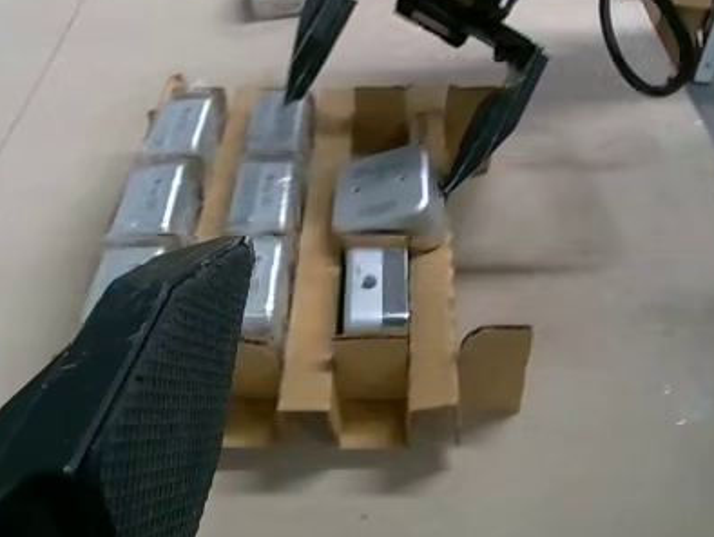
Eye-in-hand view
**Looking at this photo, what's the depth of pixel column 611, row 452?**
approx. 26.1 centimetres

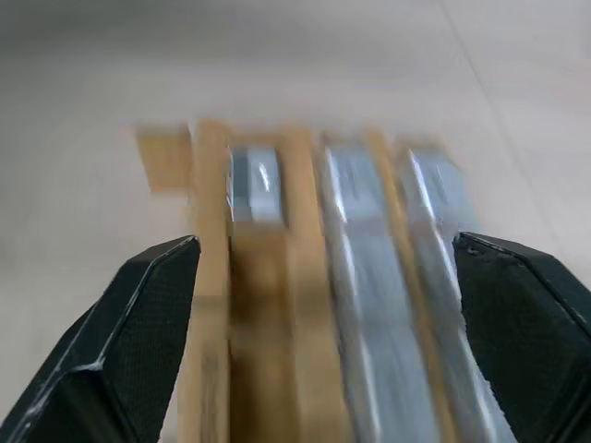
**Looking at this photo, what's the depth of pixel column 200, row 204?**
approx. 16.6 centimetres

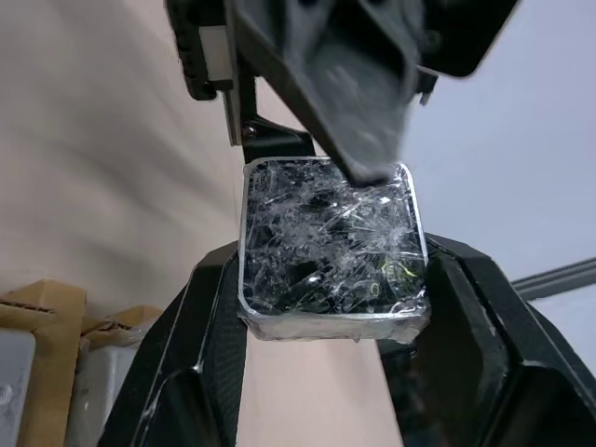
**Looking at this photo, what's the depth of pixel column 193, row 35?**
approx. 11.1 centimetres

